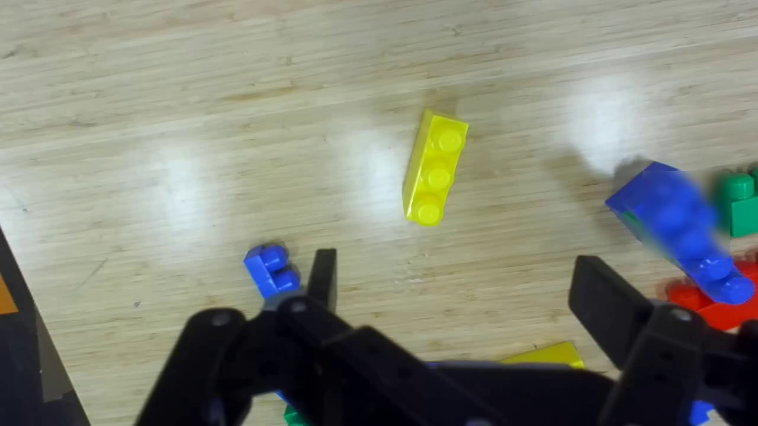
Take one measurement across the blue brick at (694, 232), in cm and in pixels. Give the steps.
Actual size: about 5.4 cm
Endpoints: (667, 258), (715, 214)
Apparent size = sqrt((715 - 667)^2 + (258 - 214)^2) = 65 px
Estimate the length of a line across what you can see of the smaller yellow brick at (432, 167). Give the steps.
Actual size: about 9.2 cm
Endpoints: (417, 222), (447, 117)
Apparent size = sqrt((447 - 417)^2 + (222 - 117)^2) = 109 px
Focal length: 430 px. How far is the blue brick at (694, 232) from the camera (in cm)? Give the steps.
Distance from the camera = focal length * actual size / apparent size = 430 * 5.4 / 65 = 35.7 cm
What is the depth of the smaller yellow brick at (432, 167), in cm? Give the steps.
Distance from the camera = focal length * actual size / apparent size = 430 * 9.2 / 109 = 36.3 cm
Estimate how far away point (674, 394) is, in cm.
8.0
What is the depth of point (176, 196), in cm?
47.4
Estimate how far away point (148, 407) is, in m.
0.080
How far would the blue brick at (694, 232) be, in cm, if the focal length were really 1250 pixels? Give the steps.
Distance from the camera = focal length * actual size / apparent size = 1250 * 5.4 / 65 = 103.8 cm
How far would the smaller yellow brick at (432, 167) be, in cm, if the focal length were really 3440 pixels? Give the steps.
Distance from the camera = focal length * actual size / apparent size = 3440 * 9.2 / 109 = 290.3 cm
